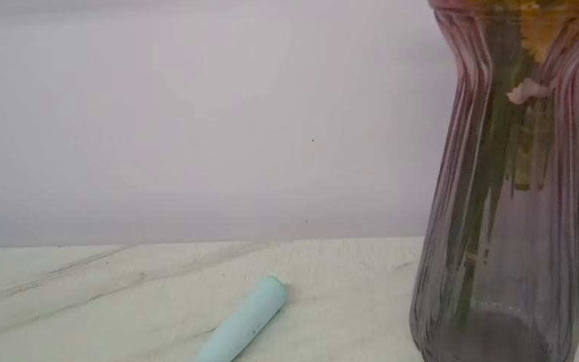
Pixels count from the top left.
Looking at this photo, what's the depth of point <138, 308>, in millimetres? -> 407
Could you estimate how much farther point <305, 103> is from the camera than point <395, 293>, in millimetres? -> 67
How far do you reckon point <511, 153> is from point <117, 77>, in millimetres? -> 362
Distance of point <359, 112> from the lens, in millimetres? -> 459
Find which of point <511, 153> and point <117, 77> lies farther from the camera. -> point <117, 77>
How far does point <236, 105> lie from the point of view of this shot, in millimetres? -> 472
